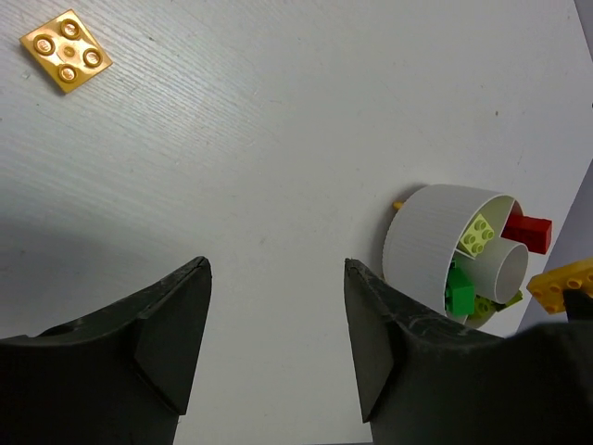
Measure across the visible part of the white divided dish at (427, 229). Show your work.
Physical span ≈ 14.4 cm
Edges: (389, 227), (524, 272)
Apparent span = √((524 − 389)² + (272 − 227)²) = 142 px
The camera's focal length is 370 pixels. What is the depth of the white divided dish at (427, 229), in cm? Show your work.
Distance = focal length × physical span / apparent span = 370 × 14.4 / 142 = 37.5 cm
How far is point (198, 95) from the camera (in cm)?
25.8
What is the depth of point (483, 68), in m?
0.44
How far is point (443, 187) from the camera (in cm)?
38.2
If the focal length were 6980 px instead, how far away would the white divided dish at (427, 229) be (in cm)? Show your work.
Distance = focal length × physical span / apparent span = 6980 × 14.4 / 142 = 707.8 cm
